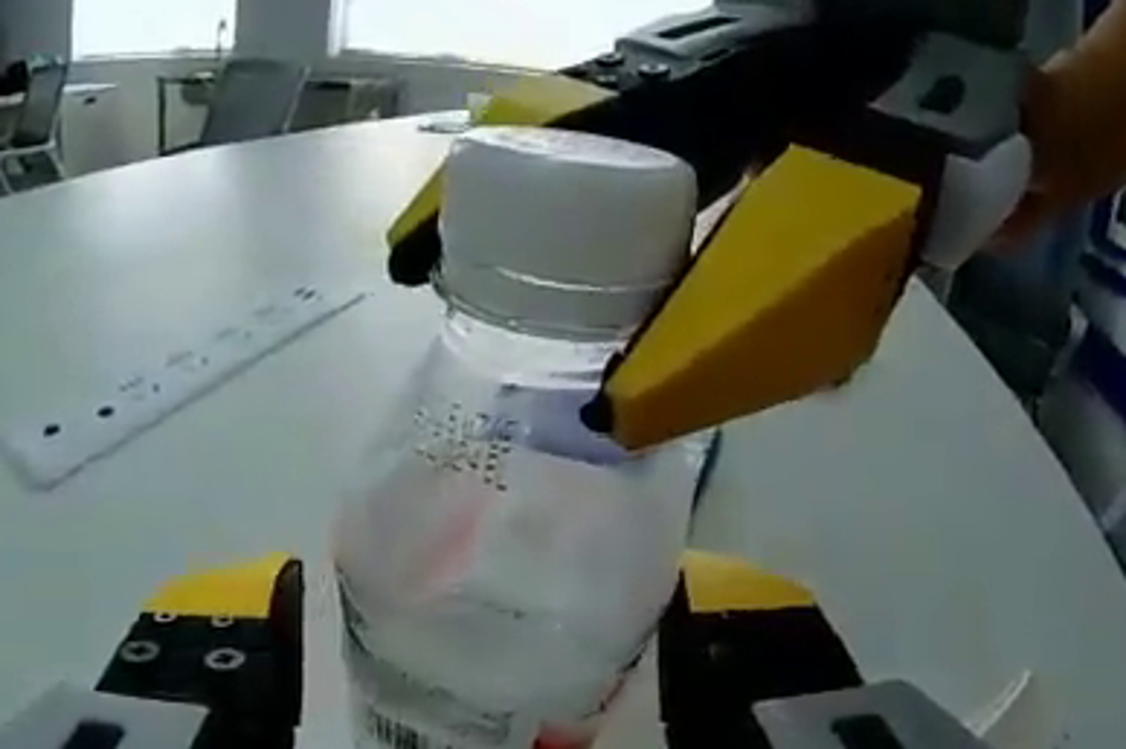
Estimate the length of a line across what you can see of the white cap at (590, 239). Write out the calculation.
Actual size: about 3.0 cm
Endpoints: (441, 212), (684, 257)
Size in the image = sqrt((684 - 441)^2 + (257 - 212)^2) = 247 px
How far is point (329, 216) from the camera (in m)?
0.666
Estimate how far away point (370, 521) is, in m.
0.083
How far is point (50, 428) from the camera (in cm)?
26.2
